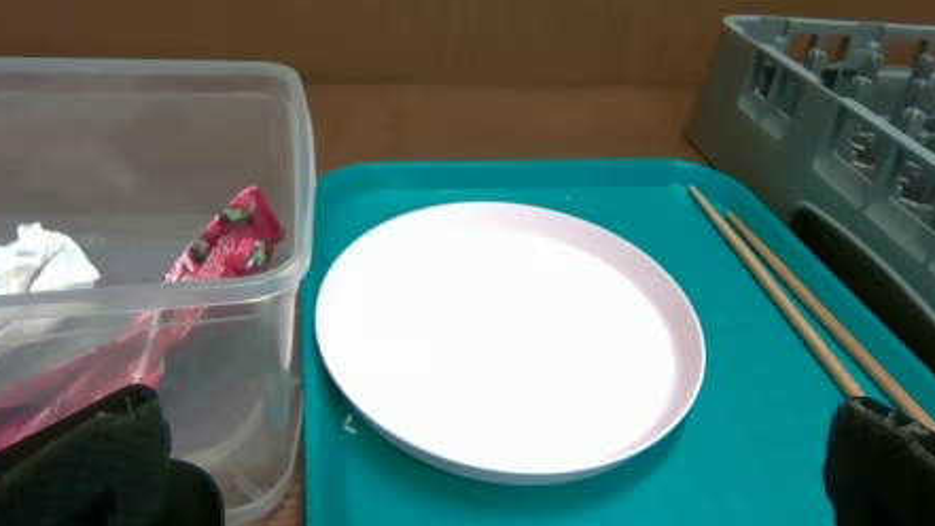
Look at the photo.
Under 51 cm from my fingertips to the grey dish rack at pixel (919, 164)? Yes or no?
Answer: yes
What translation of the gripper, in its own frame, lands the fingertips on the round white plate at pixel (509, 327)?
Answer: right by 0.5 cm / down by 14.7 cm / forward by 20.8 cm
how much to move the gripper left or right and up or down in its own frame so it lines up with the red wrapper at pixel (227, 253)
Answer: left by 11.5 cm / down by 8.3 cm
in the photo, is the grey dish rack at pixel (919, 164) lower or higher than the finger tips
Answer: higher
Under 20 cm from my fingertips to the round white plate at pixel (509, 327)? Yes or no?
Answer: no
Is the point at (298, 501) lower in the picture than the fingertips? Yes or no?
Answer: yes
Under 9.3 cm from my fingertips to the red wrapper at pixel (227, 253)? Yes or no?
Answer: no
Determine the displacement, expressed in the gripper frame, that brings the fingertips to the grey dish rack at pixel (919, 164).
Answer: right by 22.6 cm / down by 8.3 cm / forward by 26.6 cm
